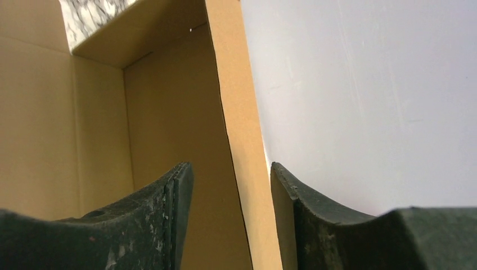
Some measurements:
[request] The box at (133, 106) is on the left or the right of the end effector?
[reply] Left
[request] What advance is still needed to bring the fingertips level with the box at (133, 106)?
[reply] 14.1 centimetres
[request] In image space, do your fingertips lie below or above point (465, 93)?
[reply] Below
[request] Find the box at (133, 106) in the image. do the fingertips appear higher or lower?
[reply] Lower
